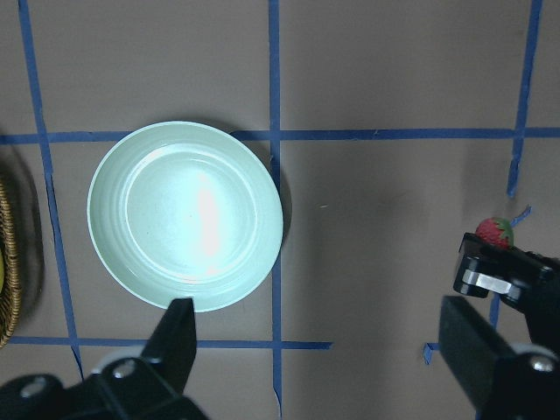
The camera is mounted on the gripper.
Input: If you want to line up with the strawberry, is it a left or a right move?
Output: right
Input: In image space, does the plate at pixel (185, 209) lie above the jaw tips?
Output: yes
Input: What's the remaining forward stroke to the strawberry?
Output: approx. 0.207 m
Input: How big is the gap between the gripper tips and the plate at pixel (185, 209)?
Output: approx. 0.291 m
